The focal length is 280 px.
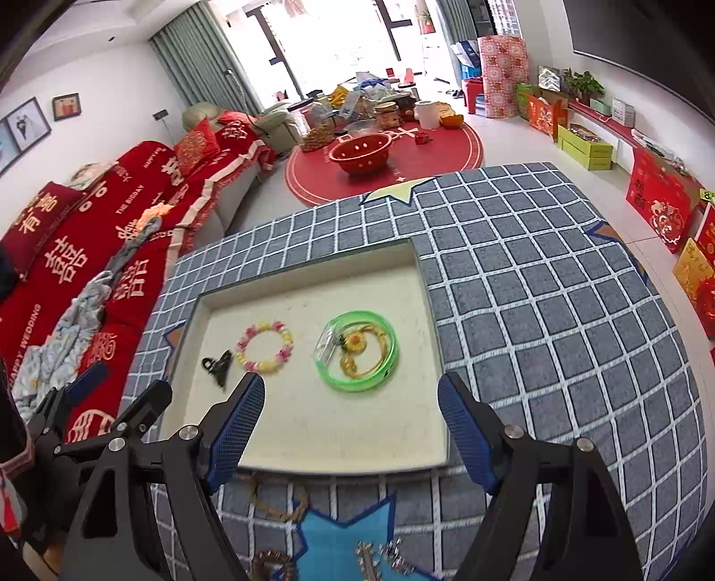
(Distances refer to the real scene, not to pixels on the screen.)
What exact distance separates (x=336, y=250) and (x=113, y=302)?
40.94 inches

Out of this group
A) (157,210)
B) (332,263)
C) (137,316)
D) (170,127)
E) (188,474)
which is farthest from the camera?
(170,127)

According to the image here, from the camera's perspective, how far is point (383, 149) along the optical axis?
0.615 m

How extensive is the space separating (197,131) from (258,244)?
6.450 feet

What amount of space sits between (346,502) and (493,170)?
0.460 metres

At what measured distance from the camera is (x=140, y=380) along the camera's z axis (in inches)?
13.29

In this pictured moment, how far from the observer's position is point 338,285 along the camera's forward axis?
305 millimetres

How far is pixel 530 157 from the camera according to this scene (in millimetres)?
1242

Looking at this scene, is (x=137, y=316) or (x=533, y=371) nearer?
(x=533, y=371)

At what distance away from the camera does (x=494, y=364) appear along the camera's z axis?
0.199 metres

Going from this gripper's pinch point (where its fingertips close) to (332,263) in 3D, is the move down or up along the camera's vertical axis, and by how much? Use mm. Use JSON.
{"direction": "up", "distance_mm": 82}

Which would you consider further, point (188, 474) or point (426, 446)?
point (426, 446)

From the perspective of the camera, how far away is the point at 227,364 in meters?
0.279

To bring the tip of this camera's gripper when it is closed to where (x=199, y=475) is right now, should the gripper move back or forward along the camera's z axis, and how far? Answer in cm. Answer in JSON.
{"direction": "back", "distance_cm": 7.1}

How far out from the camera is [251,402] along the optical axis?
3.92 inches

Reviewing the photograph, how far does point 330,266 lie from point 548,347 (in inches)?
9.18

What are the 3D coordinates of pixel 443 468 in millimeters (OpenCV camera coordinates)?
(68, 118, 167)

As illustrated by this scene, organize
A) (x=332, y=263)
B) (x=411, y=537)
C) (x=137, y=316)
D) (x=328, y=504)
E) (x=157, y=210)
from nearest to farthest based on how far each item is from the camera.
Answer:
(x=411, y=537)
(x=328, y=504)
(x=332, y=263)
(x=137, y=316)
(x=157, y=210)

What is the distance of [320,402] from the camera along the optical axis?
22.9 cm

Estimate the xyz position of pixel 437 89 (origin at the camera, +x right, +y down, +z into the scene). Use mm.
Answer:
(1175, -2897, 2699)

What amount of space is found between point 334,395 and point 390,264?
0.146m

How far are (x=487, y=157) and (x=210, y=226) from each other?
5.408 ft

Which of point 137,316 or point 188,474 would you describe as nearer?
point 188,474

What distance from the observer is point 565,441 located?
0.458 feet

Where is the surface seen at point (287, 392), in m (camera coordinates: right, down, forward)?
(-0.059, 0.081, 0.244)

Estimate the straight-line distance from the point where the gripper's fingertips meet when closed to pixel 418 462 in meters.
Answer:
0.104

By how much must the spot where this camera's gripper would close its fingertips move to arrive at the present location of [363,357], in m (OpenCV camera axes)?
(0.011, 0.010, 0.113)
